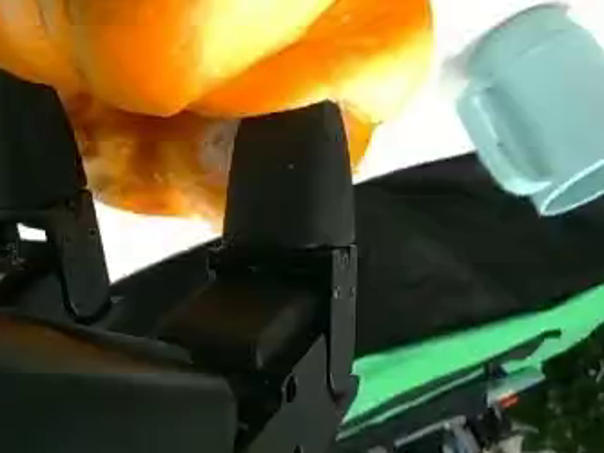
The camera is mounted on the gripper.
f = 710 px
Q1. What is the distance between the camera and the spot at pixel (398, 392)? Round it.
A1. 35 inches

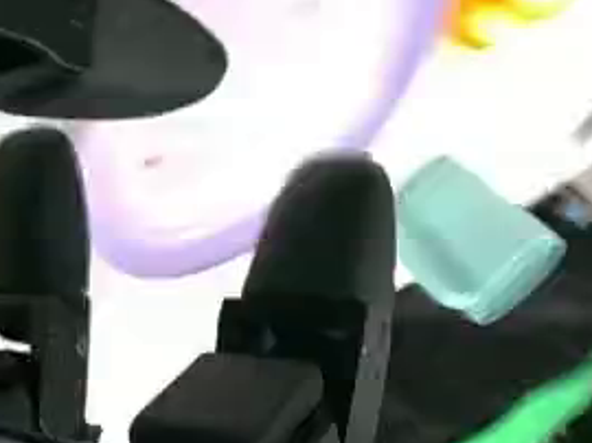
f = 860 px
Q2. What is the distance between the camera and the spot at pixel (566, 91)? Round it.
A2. 26 inches

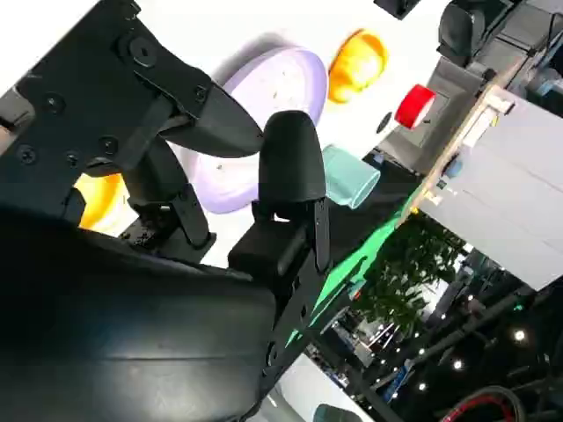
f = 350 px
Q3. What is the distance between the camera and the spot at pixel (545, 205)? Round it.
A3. 79 inches

